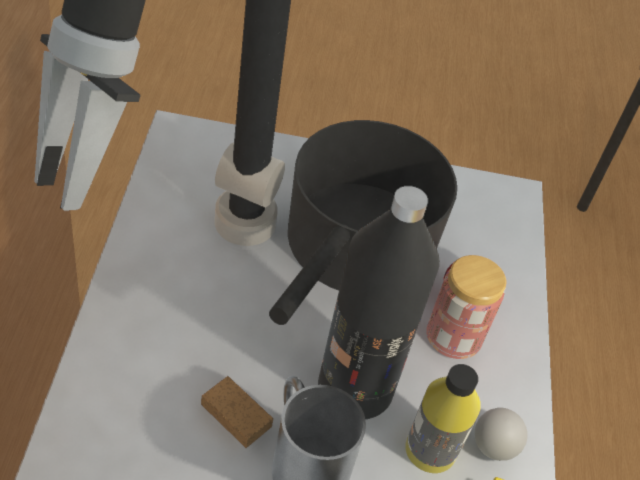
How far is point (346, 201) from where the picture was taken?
4.097ft

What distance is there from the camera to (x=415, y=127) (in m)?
2.511

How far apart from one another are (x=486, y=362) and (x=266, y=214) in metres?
0.326

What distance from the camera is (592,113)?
265.2cm

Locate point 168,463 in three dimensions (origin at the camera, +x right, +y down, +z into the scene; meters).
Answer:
(-0.158, 0.233, 0.969)

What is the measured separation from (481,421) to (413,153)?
37.3cm

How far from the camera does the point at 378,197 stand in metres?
1.262

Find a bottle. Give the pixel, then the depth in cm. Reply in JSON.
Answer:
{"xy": [444, 420], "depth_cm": 92.6}

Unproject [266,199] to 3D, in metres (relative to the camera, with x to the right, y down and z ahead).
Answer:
(-0.065, -0.049, 1.123)

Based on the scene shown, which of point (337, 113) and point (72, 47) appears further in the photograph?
point (337, 113)

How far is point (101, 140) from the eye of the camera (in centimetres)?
65.4

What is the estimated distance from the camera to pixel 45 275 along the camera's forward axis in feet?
4.760

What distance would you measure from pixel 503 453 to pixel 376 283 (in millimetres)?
267

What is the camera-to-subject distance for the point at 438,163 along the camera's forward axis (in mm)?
1179

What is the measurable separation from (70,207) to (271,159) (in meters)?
0.463

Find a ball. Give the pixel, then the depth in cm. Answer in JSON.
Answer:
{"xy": [500, 434], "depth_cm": 98.5}

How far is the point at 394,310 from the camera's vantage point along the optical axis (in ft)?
2.897

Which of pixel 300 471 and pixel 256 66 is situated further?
pixel 256 66

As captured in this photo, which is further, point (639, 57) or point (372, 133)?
point (639, 57)
